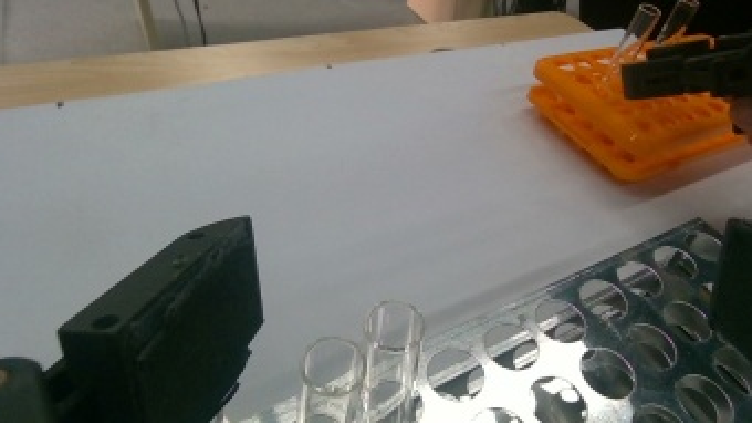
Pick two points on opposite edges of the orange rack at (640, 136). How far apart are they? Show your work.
Physical size ~ 14.5 cm
Edge pixels: (538, 79), (703, 154)
Apparent size = sqrt((703 - 538)**2 + (154 - 79)**2) = 181 px
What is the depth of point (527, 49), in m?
0.518
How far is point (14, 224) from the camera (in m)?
0.252
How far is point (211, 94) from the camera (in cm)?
36.5
